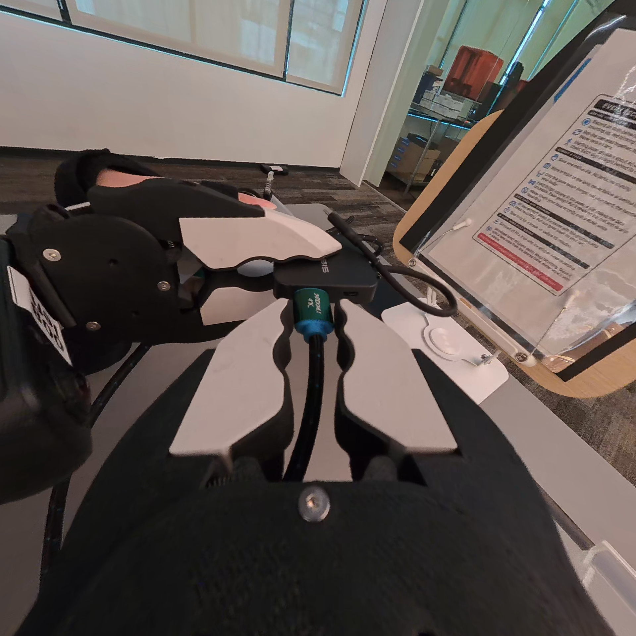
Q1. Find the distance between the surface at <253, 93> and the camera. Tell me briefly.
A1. The depth is 2.41 m.

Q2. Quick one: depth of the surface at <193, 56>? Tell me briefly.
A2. Looks like 2.08 m.

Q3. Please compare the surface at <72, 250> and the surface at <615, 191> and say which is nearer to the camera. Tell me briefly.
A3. The surface at <72, 250> sits closer.

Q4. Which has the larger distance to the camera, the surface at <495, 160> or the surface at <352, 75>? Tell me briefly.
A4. the surface at <352, 75>

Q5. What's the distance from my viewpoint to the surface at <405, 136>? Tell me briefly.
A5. Roughly 3.36 m.

